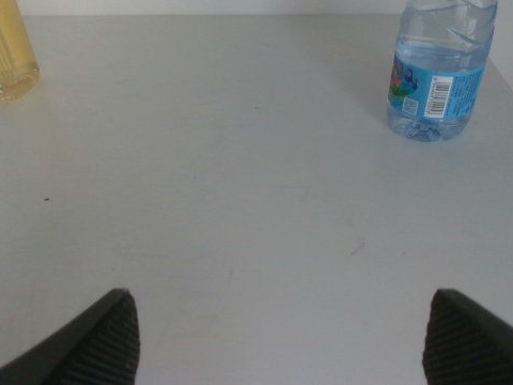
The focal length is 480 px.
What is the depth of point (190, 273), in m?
0.283
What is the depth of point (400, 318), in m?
0.258
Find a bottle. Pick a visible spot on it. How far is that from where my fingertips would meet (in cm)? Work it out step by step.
Where the fingertips would meet: at (285, 320), depth ~ 11.9 cm
Bottle: at (447, 26), depth ~ 31.7 cm
Ahead = object depth - fingertip depth = 31.7 - 11.9 = 19.8 cm
Right of the fingertips ~ 11.6 cm
Down from the fingertips ~ -13.9 cm
Distance = sqrt(ahead**2 + right**2 + down**2) = sqrt(19.8**2 + 11.6**2 + (-13.9)**2) = 26.8 cm
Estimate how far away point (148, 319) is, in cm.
26.0
